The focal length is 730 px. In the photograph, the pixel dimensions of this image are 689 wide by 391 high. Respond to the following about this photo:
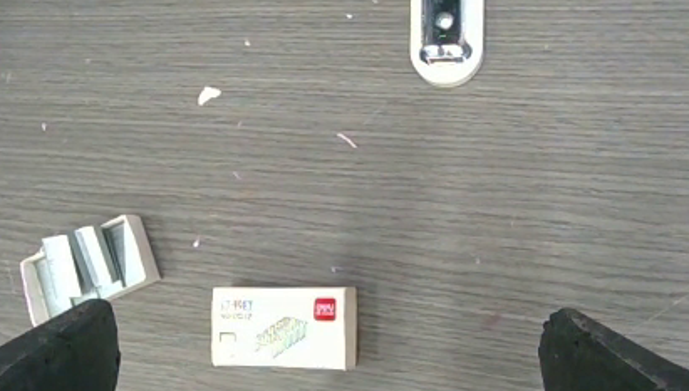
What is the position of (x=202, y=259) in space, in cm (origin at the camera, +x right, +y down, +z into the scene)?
(-5.9, 2.7, 30.1)

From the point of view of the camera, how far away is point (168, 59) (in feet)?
1.038

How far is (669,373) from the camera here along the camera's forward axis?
10.3 centimetres

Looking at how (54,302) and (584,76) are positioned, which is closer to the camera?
(584,76)

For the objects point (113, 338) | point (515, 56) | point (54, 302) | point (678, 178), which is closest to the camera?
point (113, 338)

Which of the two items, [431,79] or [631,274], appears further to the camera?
[431,79]

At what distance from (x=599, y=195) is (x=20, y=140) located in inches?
9.92

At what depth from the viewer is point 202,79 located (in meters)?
0.311

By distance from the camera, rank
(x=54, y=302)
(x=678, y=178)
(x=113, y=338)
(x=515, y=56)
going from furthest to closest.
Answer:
1. (x=54, y=302)
2. (x=515, y=56)
3. (x=678, y=178)
4. (x=113, y=338)

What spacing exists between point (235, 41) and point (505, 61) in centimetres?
11.2

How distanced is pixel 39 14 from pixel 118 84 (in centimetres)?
5.6

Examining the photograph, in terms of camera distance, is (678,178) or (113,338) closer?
(113,338)

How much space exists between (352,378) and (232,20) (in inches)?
6.15

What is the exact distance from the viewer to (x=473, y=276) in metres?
0.271

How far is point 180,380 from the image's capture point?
29.8cm

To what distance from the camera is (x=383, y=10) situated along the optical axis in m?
0.293

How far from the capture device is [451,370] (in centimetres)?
26.9

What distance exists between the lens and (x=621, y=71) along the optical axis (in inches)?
10.45

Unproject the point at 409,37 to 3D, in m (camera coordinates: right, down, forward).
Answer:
(0.026, -0.061, 0.288)

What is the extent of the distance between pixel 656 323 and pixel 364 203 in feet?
0.376

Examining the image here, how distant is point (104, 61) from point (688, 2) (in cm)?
23.8

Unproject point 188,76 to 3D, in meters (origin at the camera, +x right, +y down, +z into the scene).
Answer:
(-0.066, -0.050, 0.313)

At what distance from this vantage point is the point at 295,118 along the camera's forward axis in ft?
0.975
